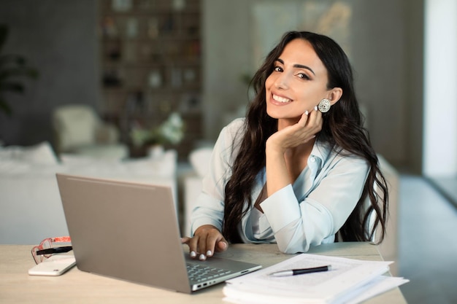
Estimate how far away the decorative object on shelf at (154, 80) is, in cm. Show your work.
Opposite edges: (154, 70), (154, 88)
Real size across the line of sight: about 28.3 cm
Apparent size = 88 - 70 = 18 px
Focal length: about 640 px
Depth = focal length * real size / apparent size = 640 * 28.3 / 18 = 1006.2 cm
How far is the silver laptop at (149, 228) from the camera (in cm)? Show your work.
Opposite edges: (66, 227), (261, 265)
Real size across the line of sight: about 37.0 cm
Apparent size = sqrt((261 - 66)^2 + (265 - 227)^2) = 199 px
Depth = focal length * real size / apparent size = 640 * 37.0 / 199 = 119.0 cm
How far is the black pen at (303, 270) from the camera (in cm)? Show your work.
Opposite edges: (269, 275), (330, 268)
Real size across the line of sight: about 11.8 cm
Apparent size = sqrt((330 - 269)^2 + (275 - 268)^2) = 61 px
Depth = focal length * real size / apparent size = 640 * 11.8 / 61 = 123.8 cm
